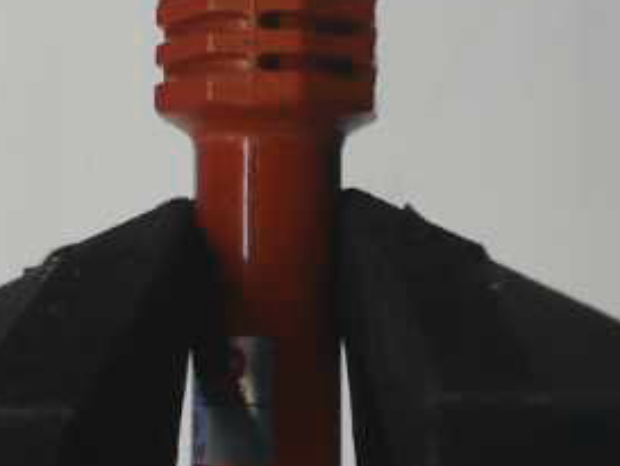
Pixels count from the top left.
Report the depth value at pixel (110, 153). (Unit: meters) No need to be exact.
0.31
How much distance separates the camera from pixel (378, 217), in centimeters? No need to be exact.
15
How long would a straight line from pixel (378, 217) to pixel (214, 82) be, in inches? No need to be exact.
1
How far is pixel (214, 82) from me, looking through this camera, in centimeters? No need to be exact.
15
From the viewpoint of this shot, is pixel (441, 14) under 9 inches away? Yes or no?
no
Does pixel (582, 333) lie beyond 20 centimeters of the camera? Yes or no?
no
